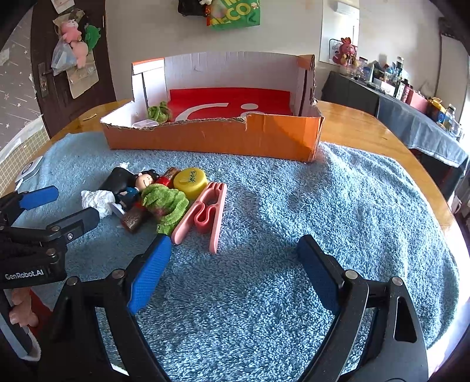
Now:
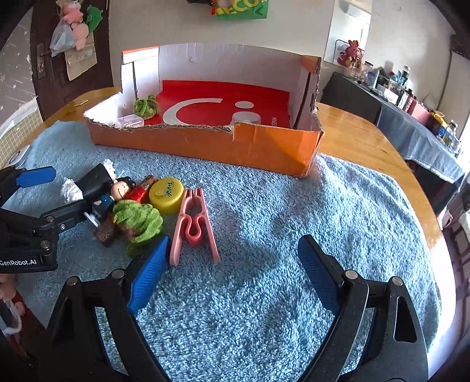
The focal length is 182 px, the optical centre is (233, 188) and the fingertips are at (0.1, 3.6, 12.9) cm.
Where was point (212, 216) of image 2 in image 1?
[232, 197]
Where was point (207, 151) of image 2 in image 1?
[222, 144]
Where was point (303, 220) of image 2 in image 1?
[315, 195]
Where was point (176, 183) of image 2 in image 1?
[198, 171]
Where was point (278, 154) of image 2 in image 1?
[286, 141]
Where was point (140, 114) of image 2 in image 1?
[154, 119]
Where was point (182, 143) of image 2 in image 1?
[199, 138]
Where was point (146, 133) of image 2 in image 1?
[166, 130]
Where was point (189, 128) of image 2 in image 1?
[206, 121]
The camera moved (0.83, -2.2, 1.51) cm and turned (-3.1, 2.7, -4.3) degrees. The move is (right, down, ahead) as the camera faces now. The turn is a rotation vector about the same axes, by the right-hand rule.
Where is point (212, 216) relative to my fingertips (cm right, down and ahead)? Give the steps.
Same point in image 1: (232, 197)
Lens distortion: small
Without the rotation = (232, 197) rotated by (3.1, -2.7, 4.3) degrees = (223, 187)
Parallax in y = 187 − 216 = -29 px
Pixels from centre = 187 − 188 = -1 px
Depth = (focal length × move down − pixels from centre × move ahead) / parallax = (182 × (-2.2) − (-1) × 1.51) / (-29) = (-400.4 − (-1.51)) / (-29) = -398.89 / (-29) = 13.8 cm
Right of the camera = (x − centre x) × depth / focal length = (212 − 233) × 13.8 / 182 = -1.6 cm
Down from the camera = (y − centre y) × depth / focal length = (216 − 188) × 13.8 / 182 = 2.1 cm
Offset = (right, down, depth) − fingertips = (-1.6, 2.1, 13.8) − (0.1, 3.6, 12.9) = (-1.7, -1.5, 0.9) cm
Between the fingers? maybe
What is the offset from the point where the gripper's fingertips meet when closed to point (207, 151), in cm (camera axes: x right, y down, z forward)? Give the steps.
Same point in image 1: (222, 144)
Lens distortion: small
Without the rotation = (222, 144) rotated by (3.1, -2.7, 4.3) degrees = (217, 132)
Parallax in y = 132 − 151 = -19 px
Pixels from centre = 132 − 188 = -56 px
Depth = (focal length × move down − pixels from centre × move ahead) / parallax = (182 × (-2.2) − (-56) × 1.51) / (-19) = (-400.4 − (-84.56)) / (-19) = -315.84 / (-19) = 16.6 cm
Right of the camera = (x − centre x) × depth / focal length = (207 − 233) × 16.6 / 182 = -2.4 cm
Down from the camera = (y − centre y) × depth / focal length = (151 − 188) × 16.6 / 182 = -3.4 cm
Offset = (right, down, depth) − fingertips = (-2.4, -3.4, 16.6) − (0.1, 3.6, 12.9) = (-2.5, -7.0, 3.7) cm
Between the fingers? no
